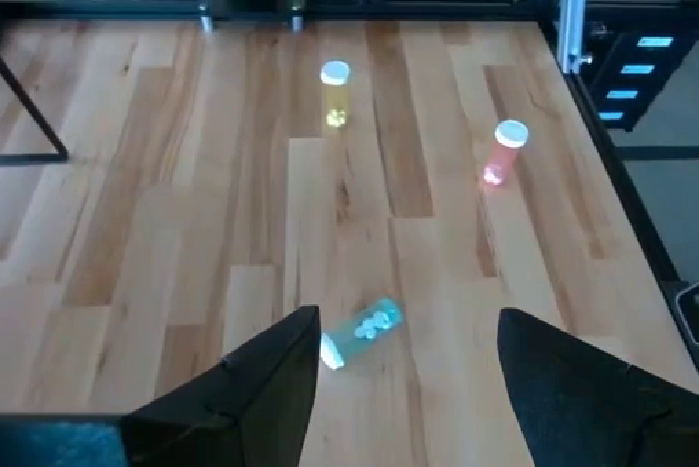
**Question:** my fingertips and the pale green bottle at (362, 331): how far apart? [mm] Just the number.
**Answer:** 224

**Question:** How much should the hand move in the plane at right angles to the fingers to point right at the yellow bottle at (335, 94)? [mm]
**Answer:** 54 to the left, 51 up

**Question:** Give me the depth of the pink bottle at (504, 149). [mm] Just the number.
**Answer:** 383

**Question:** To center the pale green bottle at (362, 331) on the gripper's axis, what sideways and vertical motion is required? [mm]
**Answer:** 22 to the left, 112 down

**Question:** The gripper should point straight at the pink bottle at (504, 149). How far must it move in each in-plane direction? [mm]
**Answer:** 98 to the right, 7 up

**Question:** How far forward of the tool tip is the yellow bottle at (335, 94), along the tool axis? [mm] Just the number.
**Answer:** 371

